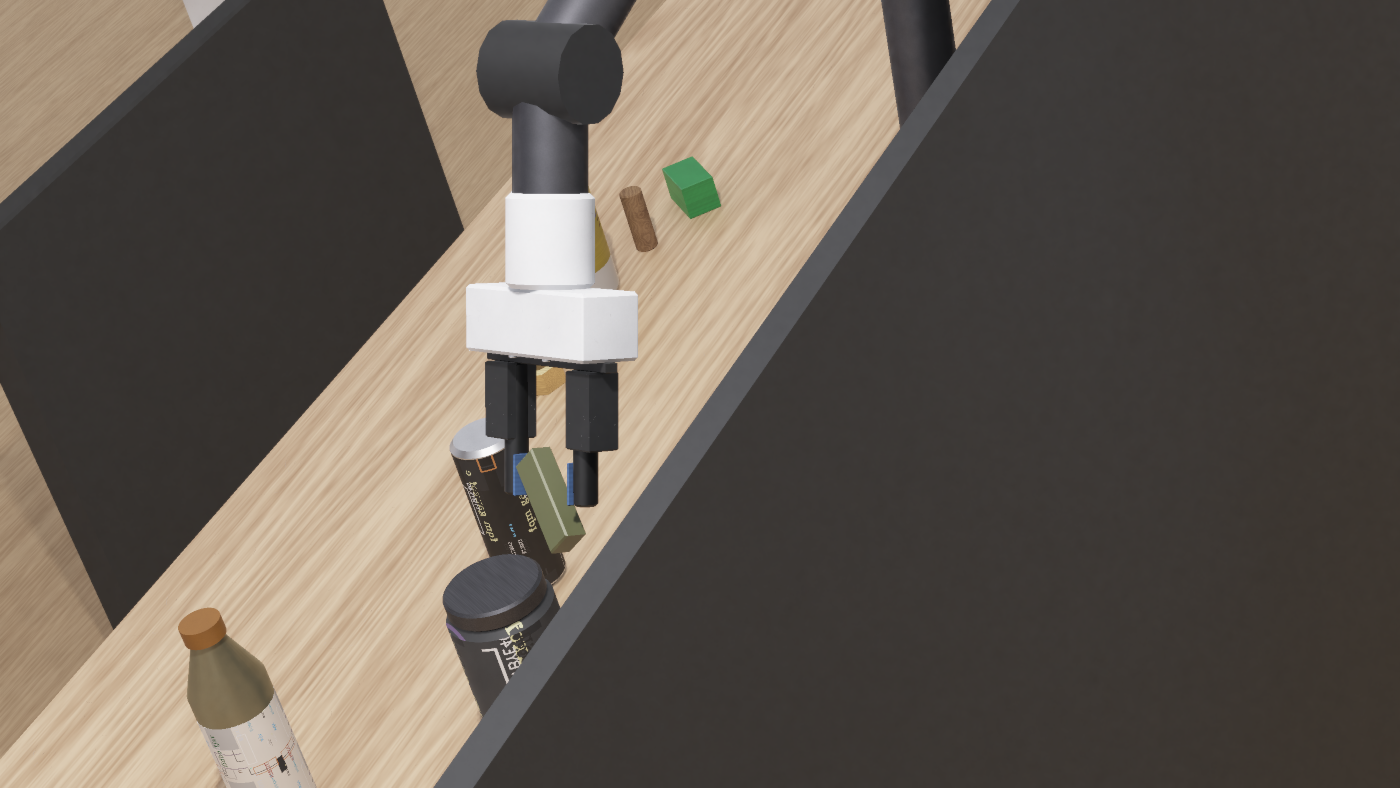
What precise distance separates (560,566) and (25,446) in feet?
7.08

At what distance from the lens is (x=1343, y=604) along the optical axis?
8.122 ft

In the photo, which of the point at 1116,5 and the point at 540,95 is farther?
the point at 1116,5

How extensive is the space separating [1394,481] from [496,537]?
85.0cm

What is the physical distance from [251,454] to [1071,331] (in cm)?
193.4

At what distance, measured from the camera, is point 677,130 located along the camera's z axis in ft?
9.44

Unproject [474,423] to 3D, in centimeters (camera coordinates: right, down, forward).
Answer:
(-16.9, 2.2, 222.7)

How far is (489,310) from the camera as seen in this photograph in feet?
5.74

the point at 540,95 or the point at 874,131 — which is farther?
the point at 874,131

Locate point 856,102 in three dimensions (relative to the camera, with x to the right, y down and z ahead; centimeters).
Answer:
(14.8, -27.6, 282.3)

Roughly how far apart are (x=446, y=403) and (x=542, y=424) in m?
0.11

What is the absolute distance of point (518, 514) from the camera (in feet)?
7.28

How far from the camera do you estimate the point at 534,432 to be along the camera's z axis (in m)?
1.77

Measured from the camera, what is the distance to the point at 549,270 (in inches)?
67.16

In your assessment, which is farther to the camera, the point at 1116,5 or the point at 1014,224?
the point at 1116,5

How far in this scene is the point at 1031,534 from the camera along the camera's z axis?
1.88m

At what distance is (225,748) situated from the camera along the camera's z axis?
2.04m
